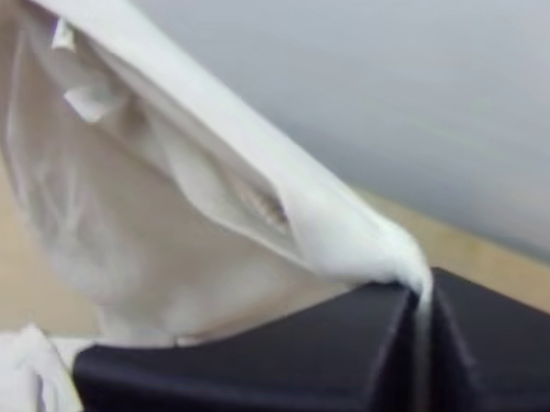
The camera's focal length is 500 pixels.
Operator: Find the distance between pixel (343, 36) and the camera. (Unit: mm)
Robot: About 463 mm
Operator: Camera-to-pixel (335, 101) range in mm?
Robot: About 517 mm
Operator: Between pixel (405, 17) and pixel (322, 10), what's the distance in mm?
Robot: About 88 mm
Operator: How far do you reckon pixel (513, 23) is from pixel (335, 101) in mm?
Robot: About 211 mm
